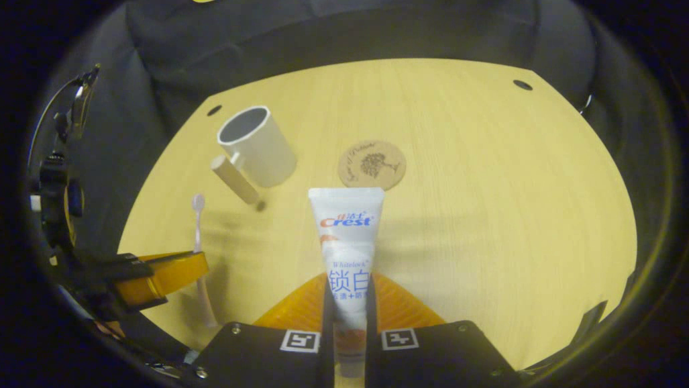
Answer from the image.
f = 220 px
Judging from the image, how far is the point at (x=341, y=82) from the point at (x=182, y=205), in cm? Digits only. 44.9
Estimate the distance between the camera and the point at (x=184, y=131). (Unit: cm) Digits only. 50.3
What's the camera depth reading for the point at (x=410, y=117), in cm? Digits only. 32.7
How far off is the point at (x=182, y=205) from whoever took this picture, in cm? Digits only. 31.7
